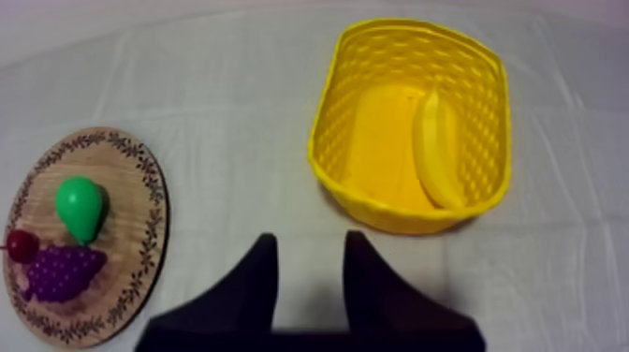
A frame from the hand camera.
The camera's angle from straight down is 25 degrees.
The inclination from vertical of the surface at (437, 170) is 86 degrees.
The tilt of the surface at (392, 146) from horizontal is 1 degree.
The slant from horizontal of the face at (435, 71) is 81 degrees.
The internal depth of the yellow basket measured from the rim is 4.1 inches.
